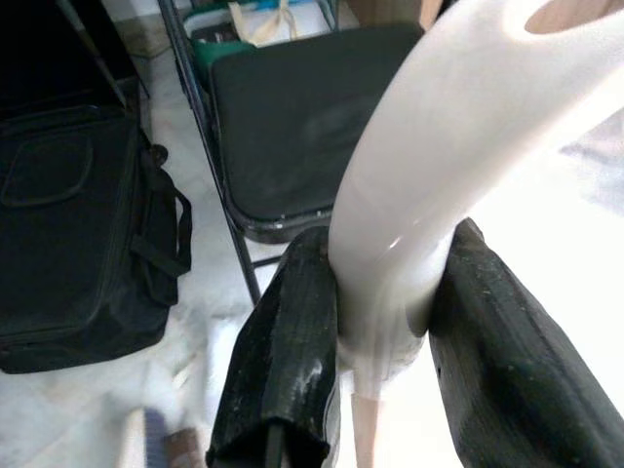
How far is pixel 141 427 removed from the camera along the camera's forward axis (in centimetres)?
74.4

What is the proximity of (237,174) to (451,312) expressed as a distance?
18.34 inches

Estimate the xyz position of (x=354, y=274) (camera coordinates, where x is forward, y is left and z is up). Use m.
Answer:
(0.068, -0.007, -0.008)

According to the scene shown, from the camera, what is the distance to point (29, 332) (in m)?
0.599

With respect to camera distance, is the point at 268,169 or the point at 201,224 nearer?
the point at 268,169

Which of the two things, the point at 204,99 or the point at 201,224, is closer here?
the point at 204,99

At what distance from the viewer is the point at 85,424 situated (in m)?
0.762

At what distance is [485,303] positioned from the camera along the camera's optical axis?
0.060m

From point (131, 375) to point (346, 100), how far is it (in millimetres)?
680

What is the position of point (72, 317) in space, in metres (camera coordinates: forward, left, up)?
(0.599, 0.368, -0.138)

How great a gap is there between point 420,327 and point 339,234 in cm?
2.8

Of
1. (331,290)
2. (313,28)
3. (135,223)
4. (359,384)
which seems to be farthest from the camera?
(313,28)

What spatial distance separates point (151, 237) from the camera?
2.549 feet

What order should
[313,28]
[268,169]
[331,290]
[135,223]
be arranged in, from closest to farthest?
[331,290] → [268,169] → [135,223] → [313,28]

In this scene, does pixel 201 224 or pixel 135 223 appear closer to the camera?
pixel 135 223

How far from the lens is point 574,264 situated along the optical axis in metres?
0.859

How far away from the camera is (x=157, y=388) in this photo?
0.781 metres

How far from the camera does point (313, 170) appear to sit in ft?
1.642

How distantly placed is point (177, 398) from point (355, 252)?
823 mm

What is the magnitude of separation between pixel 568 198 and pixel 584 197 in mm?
37

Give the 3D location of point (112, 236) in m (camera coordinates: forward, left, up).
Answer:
(0.673, 0.344, -0.016)

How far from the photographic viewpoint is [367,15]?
115.2cm
